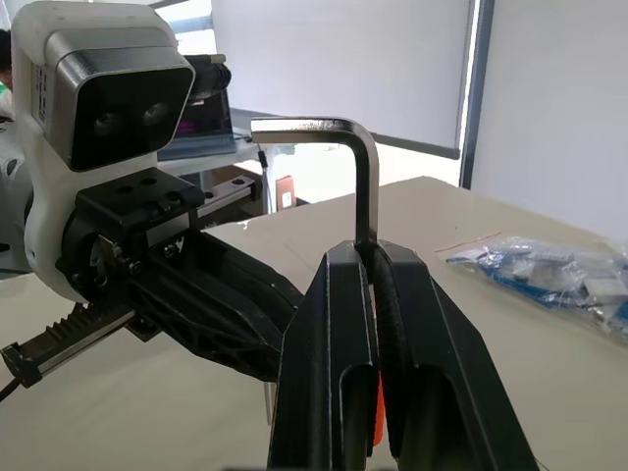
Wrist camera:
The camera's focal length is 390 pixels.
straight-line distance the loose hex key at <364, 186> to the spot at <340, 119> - 0.017 m
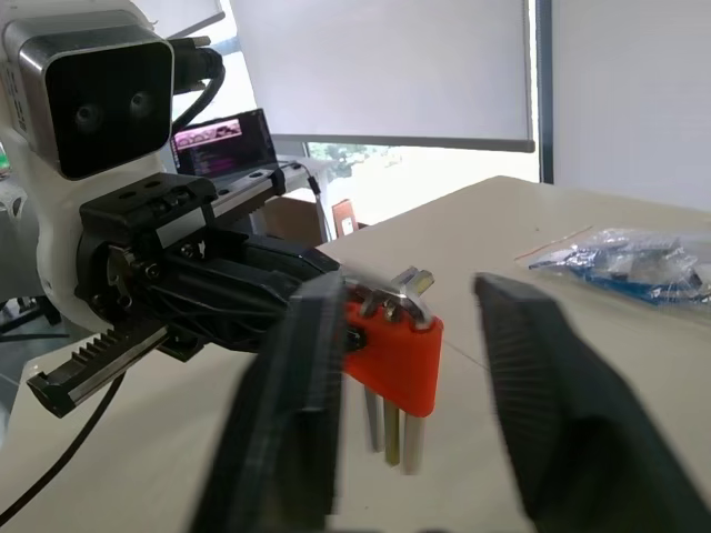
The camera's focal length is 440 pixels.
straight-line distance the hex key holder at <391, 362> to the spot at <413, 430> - 0.025 m
